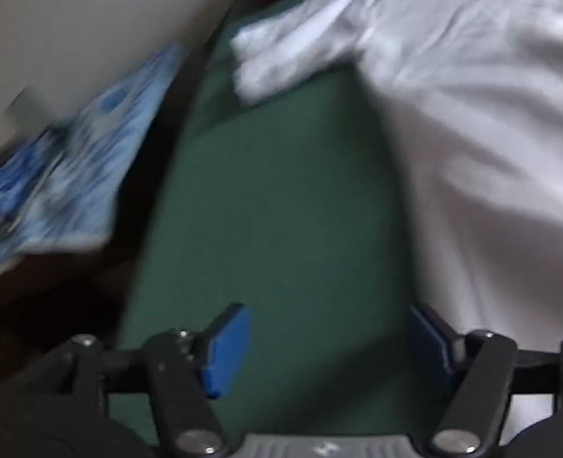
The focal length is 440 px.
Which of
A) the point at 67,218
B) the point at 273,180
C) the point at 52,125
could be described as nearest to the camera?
the point at 273,180

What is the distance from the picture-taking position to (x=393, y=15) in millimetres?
332

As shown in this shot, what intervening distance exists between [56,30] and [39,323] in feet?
2.376

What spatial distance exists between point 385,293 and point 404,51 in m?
0.191

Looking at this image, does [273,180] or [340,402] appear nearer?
[340,402]

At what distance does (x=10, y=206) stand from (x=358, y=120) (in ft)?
2.160

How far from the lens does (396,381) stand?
0.152 m

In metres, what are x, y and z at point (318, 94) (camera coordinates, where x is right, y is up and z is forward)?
(0.026, 0.099, 0.312)

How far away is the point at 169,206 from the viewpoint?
0.320m

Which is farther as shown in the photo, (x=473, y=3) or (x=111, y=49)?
(x=111, y=49)

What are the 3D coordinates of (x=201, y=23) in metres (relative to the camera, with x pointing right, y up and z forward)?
(-0.159, 0.382, 0.753)

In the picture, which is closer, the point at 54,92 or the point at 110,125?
the point at 110,125

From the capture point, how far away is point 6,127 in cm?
91.7

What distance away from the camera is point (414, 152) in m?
0.211

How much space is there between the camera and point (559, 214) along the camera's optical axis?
148mm

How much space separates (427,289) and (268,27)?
37.0 cm

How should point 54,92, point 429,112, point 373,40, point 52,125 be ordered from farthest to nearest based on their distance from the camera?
point 54,92
point 52,125
point 373,40
point 429,112

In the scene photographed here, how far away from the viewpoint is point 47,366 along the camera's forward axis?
0.280 feet

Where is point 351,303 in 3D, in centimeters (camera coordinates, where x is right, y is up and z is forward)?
(3.0, -3.2, 18.5)

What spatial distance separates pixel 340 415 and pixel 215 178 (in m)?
0.199

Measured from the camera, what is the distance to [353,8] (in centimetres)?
37.7

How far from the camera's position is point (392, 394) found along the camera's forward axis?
0.490 feet

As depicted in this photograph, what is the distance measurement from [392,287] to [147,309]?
0.497 ft
